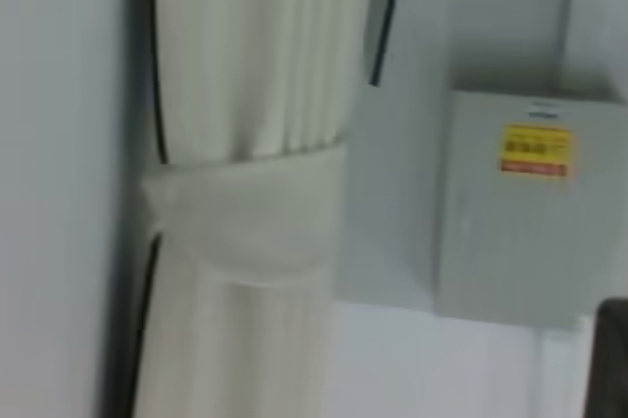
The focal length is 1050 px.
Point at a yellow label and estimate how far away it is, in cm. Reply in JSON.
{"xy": [533, 151], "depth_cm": 287.4}
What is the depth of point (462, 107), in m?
2.883
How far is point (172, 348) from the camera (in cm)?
76.1
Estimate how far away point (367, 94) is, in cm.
296.5
